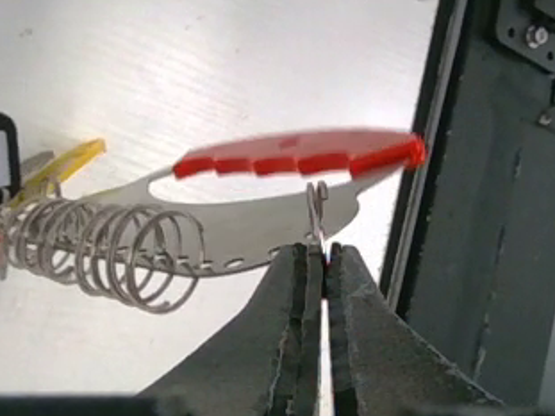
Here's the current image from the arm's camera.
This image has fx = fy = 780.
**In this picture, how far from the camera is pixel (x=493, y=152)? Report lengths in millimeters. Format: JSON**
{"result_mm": 476}

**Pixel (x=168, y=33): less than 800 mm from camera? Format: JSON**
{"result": true}

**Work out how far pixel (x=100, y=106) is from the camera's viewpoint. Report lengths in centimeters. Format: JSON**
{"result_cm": 34.6}

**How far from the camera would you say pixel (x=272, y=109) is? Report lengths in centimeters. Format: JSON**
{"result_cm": 39.1}

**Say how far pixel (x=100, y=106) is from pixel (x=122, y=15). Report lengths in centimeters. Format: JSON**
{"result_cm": 4.2}

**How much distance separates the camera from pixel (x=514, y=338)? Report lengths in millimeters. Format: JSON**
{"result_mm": 492}

